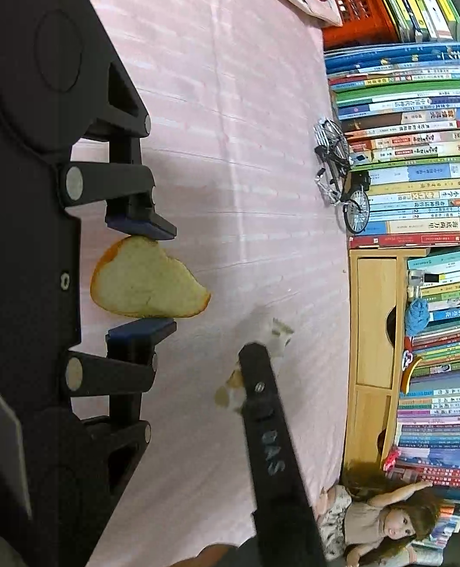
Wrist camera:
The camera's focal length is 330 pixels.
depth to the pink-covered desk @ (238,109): 0.271 metres
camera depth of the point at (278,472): 0.094 metres
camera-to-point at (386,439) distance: 0.519 metres
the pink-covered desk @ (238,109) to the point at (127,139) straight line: 0.221 metres
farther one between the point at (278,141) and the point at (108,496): the point at (278,141)
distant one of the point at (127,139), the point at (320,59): the point at (320,59)
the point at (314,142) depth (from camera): 0.396 metres
